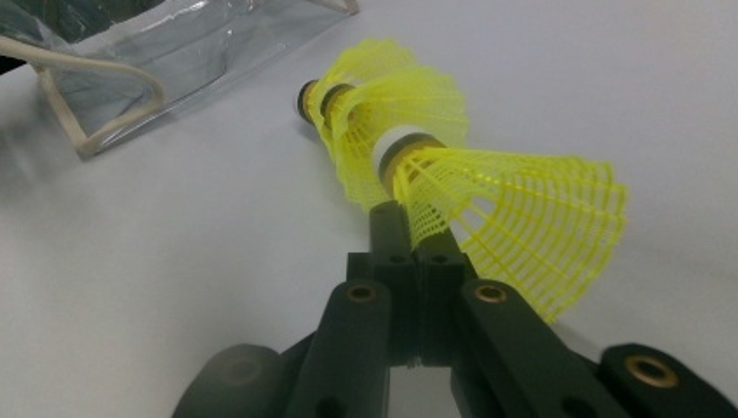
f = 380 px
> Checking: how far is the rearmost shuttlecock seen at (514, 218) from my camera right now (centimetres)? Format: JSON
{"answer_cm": 12.8}
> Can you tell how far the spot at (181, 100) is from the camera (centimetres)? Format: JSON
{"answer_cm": 28.1}
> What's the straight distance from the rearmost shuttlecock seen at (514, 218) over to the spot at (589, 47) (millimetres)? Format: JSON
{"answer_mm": 168}
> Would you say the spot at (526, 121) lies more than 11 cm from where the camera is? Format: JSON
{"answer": true}
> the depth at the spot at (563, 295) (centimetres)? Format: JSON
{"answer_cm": 11.6}
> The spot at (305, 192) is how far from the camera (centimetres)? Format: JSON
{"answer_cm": 20.0}
